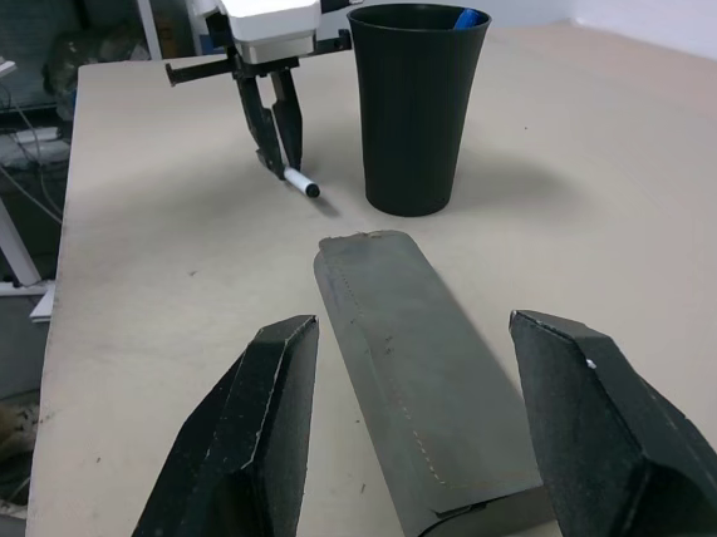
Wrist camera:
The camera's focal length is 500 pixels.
[request] What distance separates point (59,336) from point (495,407), in centimeters? Tell me briefly.
[reply] Somewhere around 19.6 centimetres.
[request] camera to point (398,334) longer than camera to point (495,407)?
[reply] yes
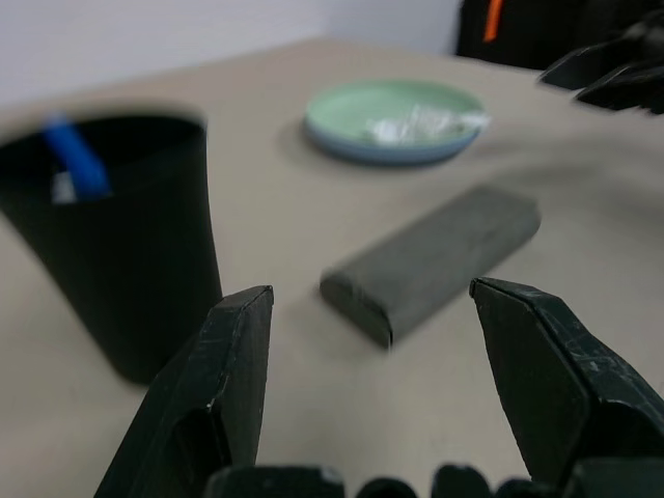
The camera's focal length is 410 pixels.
[request] What distance separates point (252,321) from point (632,390), in centimeters? Tell me briefly.
[reply] Somewhere around 6.4 centimetres.
[request] camera to point (358,296) longer than camera to point (221,429)?
[reply] yes
